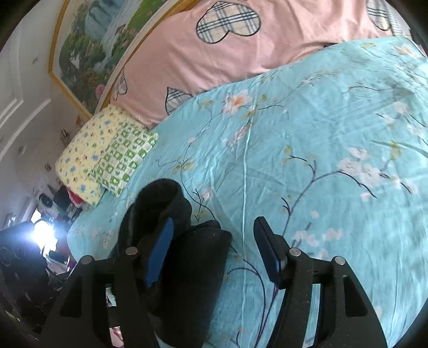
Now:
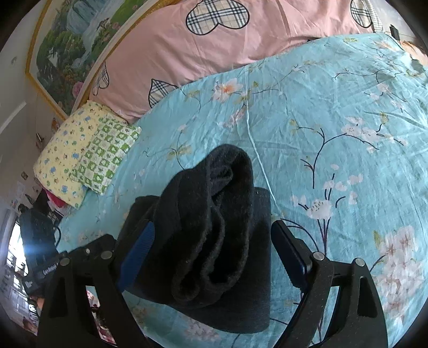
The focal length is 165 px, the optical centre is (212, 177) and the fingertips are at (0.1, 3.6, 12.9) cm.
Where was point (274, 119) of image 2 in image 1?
[270, 143]
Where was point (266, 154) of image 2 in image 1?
[252, 185]
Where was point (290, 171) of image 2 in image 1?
[268, 210]
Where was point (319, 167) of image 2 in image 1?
[297, 211]
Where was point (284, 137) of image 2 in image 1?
[274, 167]
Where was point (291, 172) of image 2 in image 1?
[267, 212]
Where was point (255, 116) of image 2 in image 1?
[255, 137]
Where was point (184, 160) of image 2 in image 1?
[186, 176]
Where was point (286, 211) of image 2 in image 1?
[249, 254]
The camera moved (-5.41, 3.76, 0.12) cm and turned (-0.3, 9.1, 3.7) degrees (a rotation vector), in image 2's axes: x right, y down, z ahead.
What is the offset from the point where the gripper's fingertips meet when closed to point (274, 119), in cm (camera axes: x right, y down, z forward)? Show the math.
Match in image 1: (270, 143)
Lens distortion: too large to triangulate
Depth: about 24.2 cm
Right of the camera: about 9.9 cm
Down from the camera: about -9.4 cm
Offset = (right, down, depth) - fingertips = (9.9, -9.4, 24.2) - (0.1, 3.6, 12.9) = (9.8, -13.0, 11.3) cm
Would the fingertips close on that exact spot? no
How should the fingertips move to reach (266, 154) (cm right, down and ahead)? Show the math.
Match in image 1: (252, 185)
Lens distortion: small
With the camera's turn undone = (252, 185) rotated by (0.3, -9.1, -3.7) degrees = (225, 182)
Disparity in x = 225 - 266 = -41 px
Pixels from centre = 225 - 212 = 13 px
Depth = (focal length * move right - pixels from centre * move ahead) / disparity = (165 * (-5.41) - 13 * 0.12) / (-41) = (-892.65 - 1.56) / (-41) = -894.21 / (-41) = 21.8 cm
Right of the camera: about 7.4 cm
Down from the camera: about -3.1 cm
Offset = (right, down, depth) - fingertips = (7.4, -3.1, 21.8) - (0.1, 3.6, 12.9) = (7.3, -6.7, 8.9) cm
Would the fingertips close on that exact spot? no
